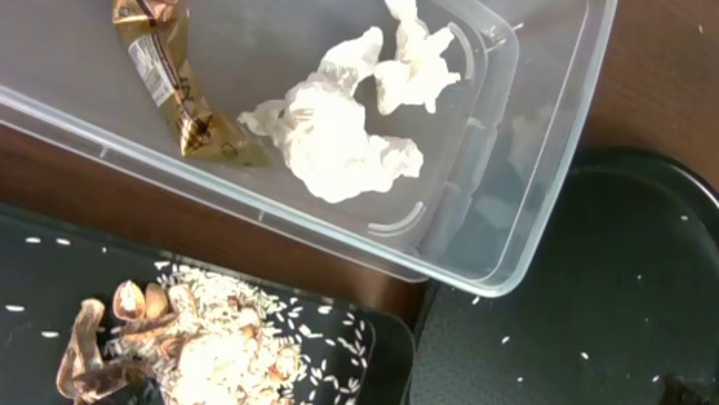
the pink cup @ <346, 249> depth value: No pink cup in this image
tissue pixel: <351, 117>
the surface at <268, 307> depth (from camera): 29 centimetres
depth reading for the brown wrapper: 25 centimetres
